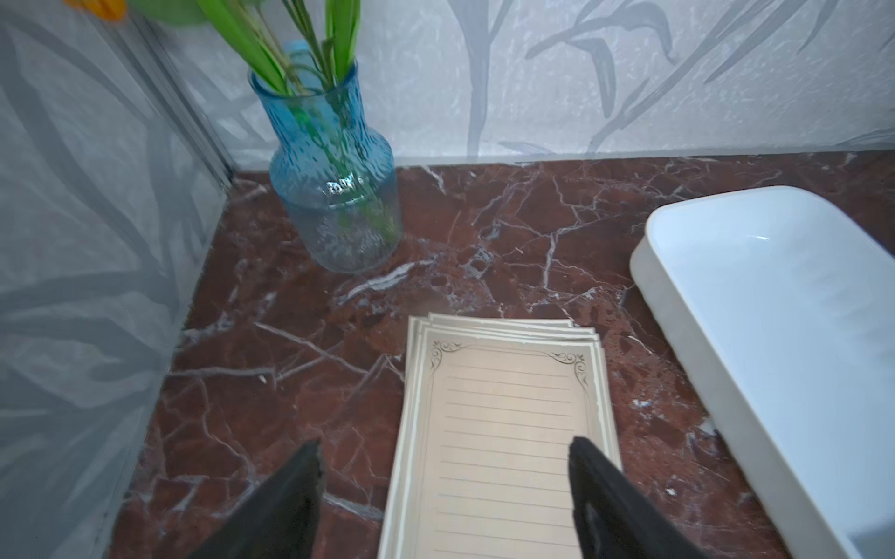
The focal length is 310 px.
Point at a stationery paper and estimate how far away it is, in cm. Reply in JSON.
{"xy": [505, 383], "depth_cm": 32.3}
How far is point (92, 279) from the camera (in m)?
0.300
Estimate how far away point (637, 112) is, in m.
0.486
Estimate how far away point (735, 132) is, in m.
0.530
